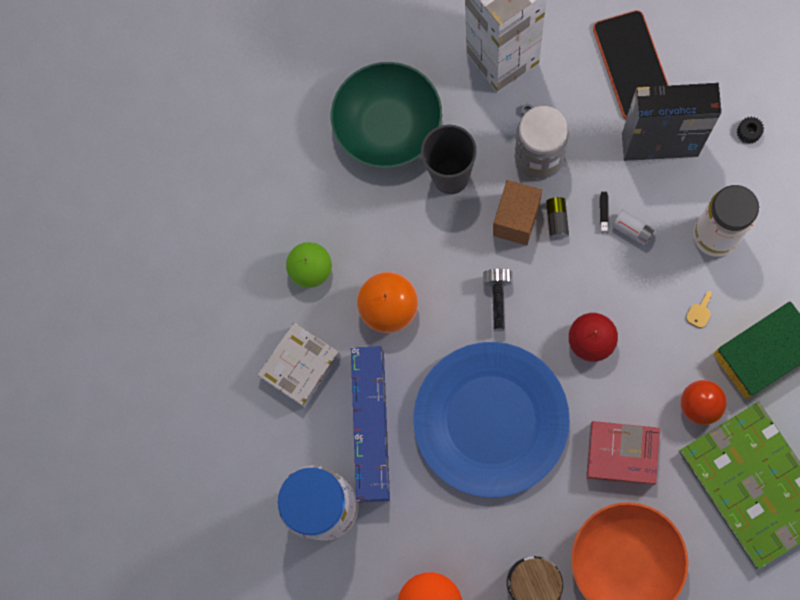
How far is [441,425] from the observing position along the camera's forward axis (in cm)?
159.2

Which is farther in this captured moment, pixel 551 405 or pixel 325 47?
pixel 325 47

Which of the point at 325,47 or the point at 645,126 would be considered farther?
the point at 325,47

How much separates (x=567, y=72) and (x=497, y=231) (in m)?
0.254

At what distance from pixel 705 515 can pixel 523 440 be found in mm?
245

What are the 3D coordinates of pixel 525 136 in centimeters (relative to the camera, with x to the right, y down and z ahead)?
(15.8, -20.6, 155.4)

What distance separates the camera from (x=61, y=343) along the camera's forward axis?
65.16 inches

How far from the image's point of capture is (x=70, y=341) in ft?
5.430

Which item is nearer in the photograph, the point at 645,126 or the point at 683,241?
the point at 645,126

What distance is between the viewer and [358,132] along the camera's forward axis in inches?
66.32

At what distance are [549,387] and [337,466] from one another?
292mm

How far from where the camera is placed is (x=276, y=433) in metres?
1.611

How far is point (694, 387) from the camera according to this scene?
60.69 inches

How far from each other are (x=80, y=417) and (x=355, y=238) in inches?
17.10

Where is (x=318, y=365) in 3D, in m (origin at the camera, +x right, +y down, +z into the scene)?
(-0.105, 0.085, 1.598)

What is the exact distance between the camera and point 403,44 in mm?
1713

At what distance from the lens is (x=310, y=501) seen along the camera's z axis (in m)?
1.447
